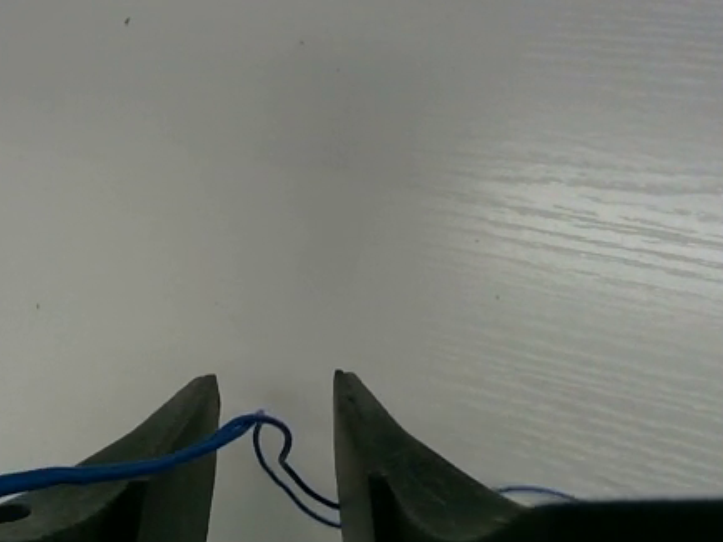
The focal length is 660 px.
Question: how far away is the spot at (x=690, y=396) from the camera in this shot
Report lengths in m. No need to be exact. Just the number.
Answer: 0.19

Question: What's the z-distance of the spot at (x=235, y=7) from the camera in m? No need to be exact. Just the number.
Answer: 0.23

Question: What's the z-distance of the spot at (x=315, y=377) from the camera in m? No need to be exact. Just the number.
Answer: 0.21

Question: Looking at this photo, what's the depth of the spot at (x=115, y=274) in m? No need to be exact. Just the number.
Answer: 0.22

